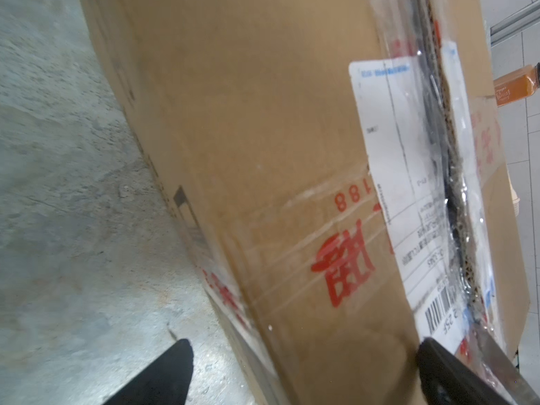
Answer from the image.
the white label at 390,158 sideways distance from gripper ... right 3.5 cm
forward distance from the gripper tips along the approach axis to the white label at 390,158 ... 3.0 cm
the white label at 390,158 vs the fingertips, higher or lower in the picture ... higher
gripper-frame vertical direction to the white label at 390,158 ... up
